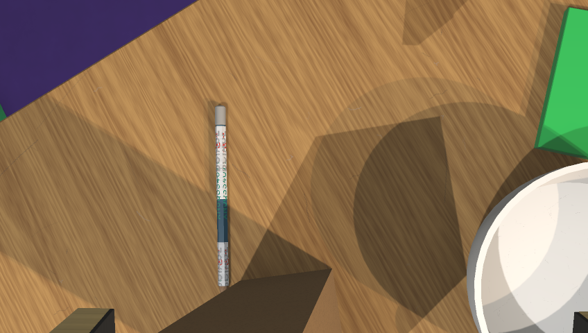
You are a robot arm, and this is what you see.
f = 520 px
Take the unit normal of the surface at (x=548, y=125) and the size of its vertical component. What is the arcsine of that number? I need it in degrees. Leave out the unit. 90
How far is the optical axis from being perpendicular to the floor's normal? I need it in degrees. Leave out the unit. 81
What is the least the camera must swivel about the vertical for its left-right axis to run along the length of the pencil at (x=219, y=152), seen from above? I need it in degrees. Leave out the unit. 88
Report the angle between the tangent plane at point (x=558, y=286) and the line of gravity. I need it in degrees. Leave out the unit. 90
